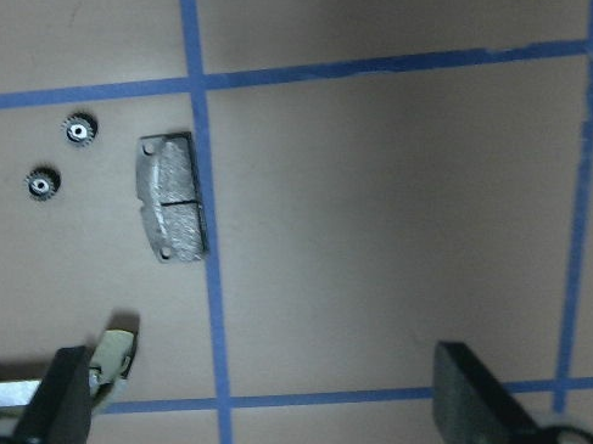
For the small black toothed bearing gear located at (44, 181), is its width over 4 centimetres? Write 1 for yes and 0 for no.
0
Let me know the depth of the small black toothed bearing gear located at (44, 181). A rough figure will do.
The camera sees the small black toothed bearing gear located at (44, 181) at a depth of 37 centimetres.
